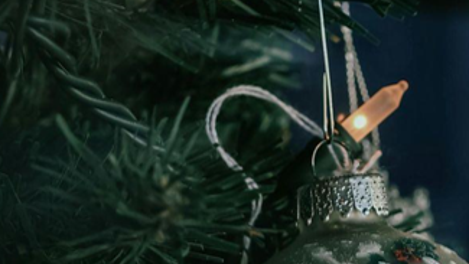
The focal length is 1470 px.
Q: Longest side of the silver ornament cap at pixel (342, 198) — how long? Roughly is fine. Reply in plain English.
A: Estimated 22 millimetres.
Q: Find the depth of the silver ornament cap at pixel (342, 198). Roughly is fine. Reply in plain English.
A: It's roughly 363 millimetres from the lens.
Q: How far away from the viewer does the hanging wire hook at pixel (328, 69) sit? Roughly is fine. Reply in plain English.
A: Maybe 393 millimetres.
